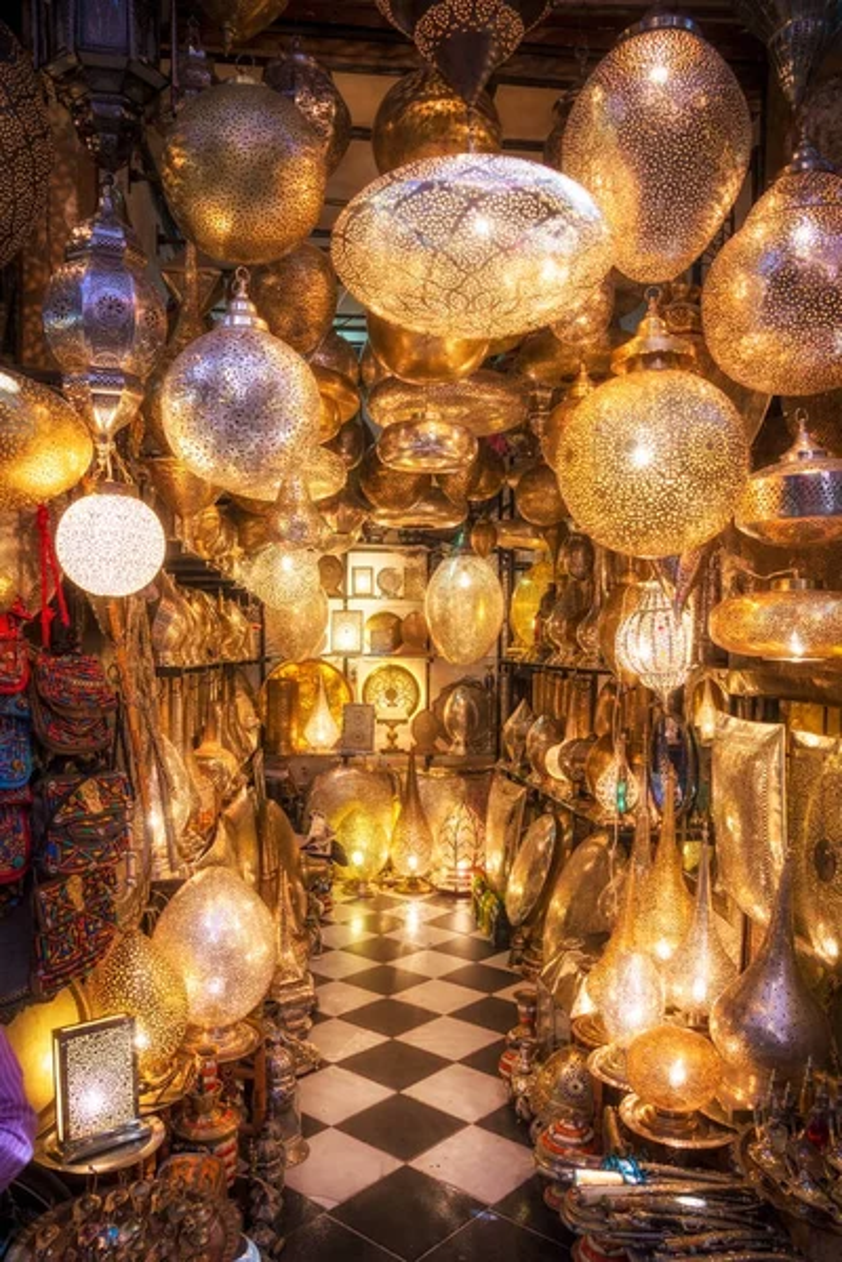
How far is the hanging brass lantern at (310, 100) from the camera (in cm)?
161.6
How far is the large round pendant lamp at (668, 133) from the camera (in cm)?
121.9
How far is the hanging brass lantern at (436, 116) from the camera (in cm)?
148.9
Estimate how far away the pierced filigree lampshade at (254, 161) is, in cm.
134.7
